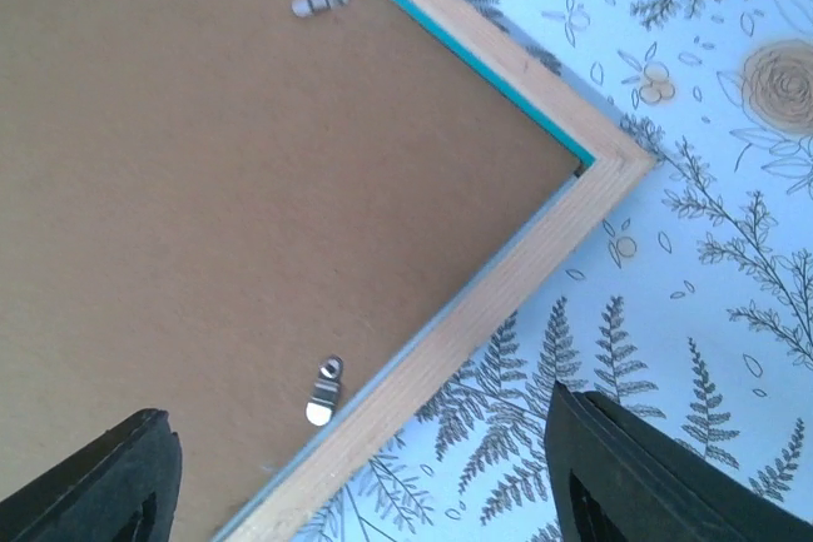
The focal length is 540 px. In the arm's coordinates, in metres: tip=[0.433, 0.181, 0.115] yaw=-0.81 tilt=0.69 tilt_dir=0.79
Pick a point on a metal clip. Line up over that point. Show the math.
Metal clip: at (327, 384)
Spot straight below the gripper: (372, 408)
Error right in the picture ≈ -0.016 m
Error up in the picture ≈ 0.008 m
Picture right, in the arm's axes = (cos(yaw), sin(yaw)) = (cos(-0.81), sin(-0.81)) = (0.689, -0.724)
Picture up, in the arm's axes = (-sin(yaw), cos(yaw)) = (0.724, 0.689)
Move = error right * picture right + error up * picture up = -0.016 * (0.689, -0.724) + 0.008 * (0.724, 0.689) = (-0.005, 0.017) m
Goal = tip + move = (0.433, 0.181) + (-0.005, 0.017) = (0.428, 0.198) m
Length of the move = sqrt((-0.005)^2 + 0.017^2) = 0.018 m
Lined up before moving (within 0.02 m)? 0.018 < 0.02, so yes
